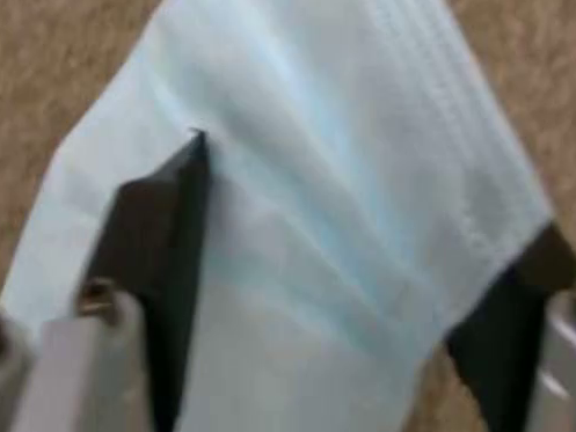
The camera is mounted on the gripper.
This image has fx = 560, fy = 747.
The Euclidean distance from the point at <533, 58> to the pale blue pleated mask near <312, 205> measures 0.065 m.
Comparing the point at <559, 283> and the pale blue pleated mask near <312, 205>, the smaller distance from the camera belongs to the point at <559, 283>.
Going straight from the point at <278, 17> to the point at <157, 82> covers 0.031 m.
The depth of the point at <157, 82> is 0.133 m.
The estimated depth of the point at <341, 387> from the camera is 0.127 m.
